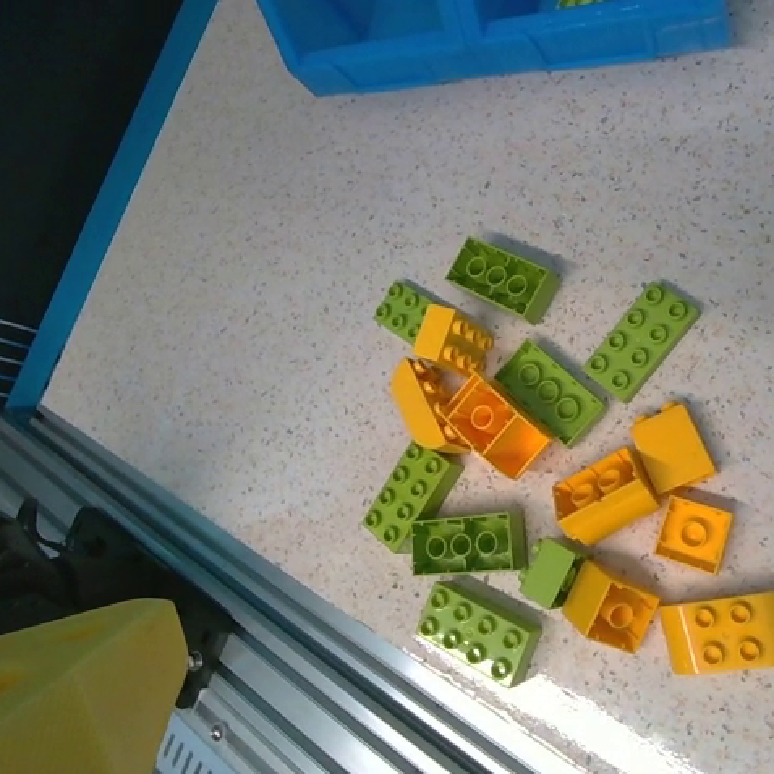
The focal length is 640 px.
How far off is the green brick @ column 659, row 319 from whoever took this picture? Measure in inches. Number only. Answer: 13.6
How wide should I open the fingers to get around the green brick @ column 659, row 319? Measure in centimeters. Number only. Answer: 3.2
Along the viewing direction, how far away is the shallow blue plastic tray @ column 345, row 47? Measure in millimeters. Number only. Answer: 441
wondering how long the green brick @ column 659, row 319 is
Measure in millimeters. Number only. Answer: 64
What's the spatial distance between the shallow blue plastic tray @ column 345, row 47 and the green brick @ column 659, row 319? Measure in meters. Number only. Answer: 0.295
